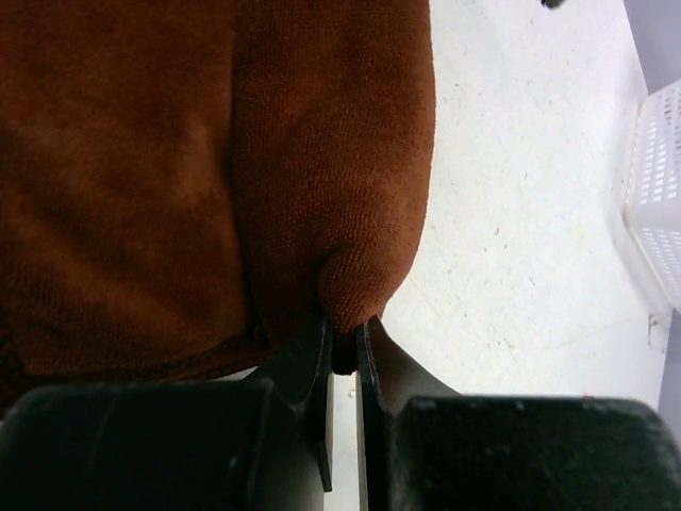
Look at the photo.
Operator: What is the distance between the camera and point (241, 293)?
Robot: The camera is 147 mm from point (241, 293).
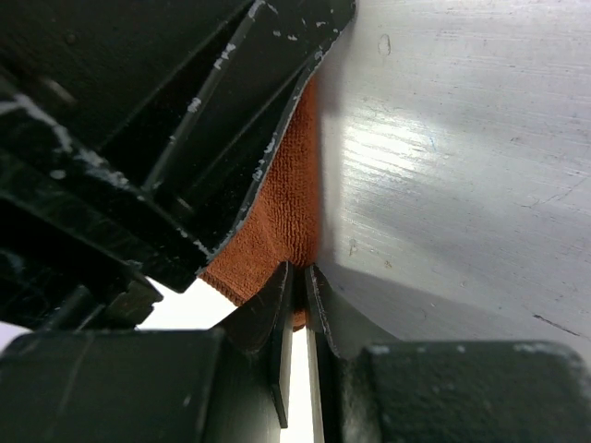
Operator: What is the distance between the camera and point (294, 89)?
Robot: The camera is 90 mm from point (294, 89).
